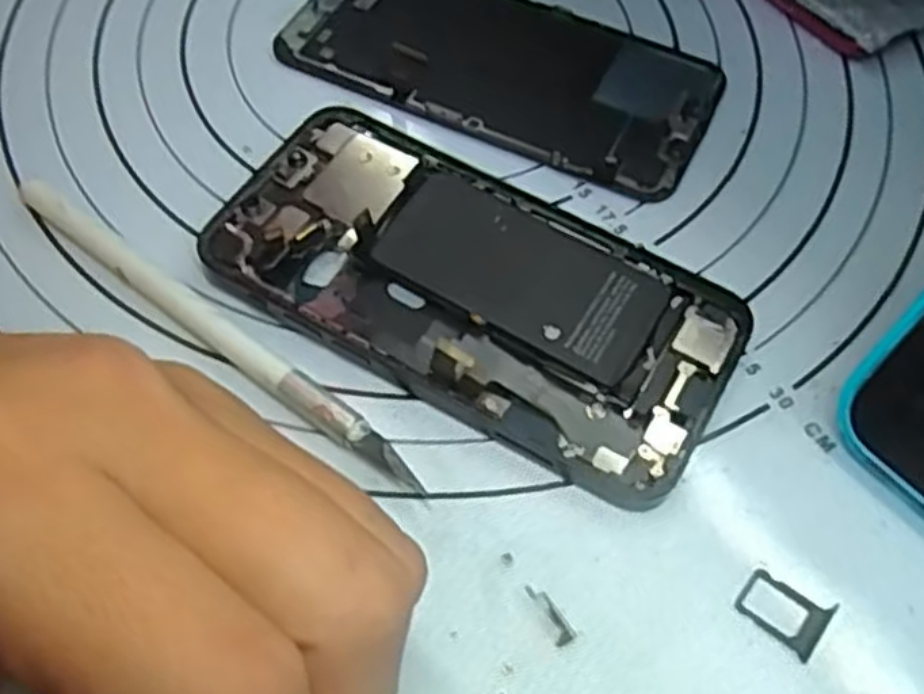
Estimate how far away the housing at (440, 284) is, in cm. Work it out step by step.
Edge pixels: (244, 187), (708, 419)
True size ≈ 13.0 cm
Size in pixels = √((708 − 244)² + (419 − 187)²) = 519 px
Focal length ≈ 930 px
Distance = focal length × true size ÷ size in pixels = 930 × 13.0 ÷ 519 = 23.3 cm
